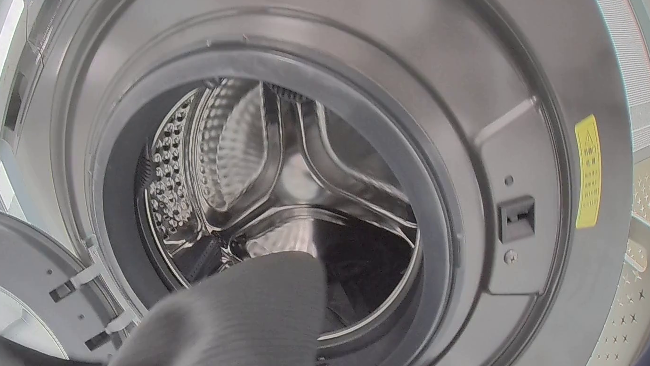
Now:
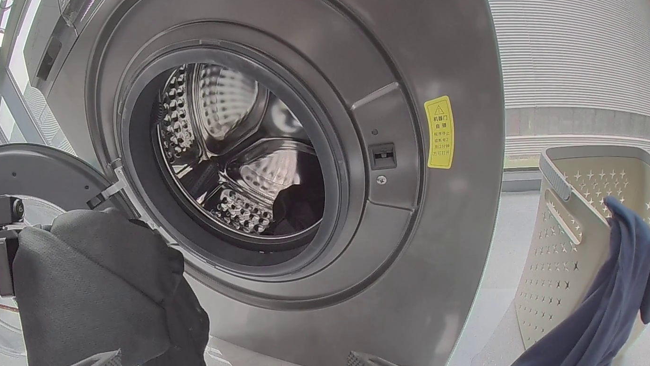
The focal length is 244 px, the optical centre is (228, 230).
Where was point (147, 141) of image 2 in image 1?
[130, 212]
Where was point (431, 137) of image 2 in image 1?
[581, 181]
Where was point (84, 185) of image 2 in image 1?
[46, 269]
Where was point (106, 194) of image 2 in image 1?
[77, 281]
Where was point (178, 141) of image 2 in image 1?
[173, 213]
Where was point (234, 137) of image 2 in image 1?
[239, 208]
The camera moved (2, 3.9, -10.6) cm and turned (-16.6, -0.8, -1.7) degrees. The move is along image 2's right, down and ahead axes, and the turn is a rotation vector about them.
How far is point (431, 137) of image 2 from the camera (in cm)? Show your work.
In image 1: (581, 181)
Lens distortion: too large to triangulate
Depth by eye ≈ 14.1 cm
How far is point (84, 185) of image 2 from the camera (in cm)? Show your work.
In image 1: (46, 269)
Lens distortion: too large to triangulate
Depth by eye ≈ 36.2 cm
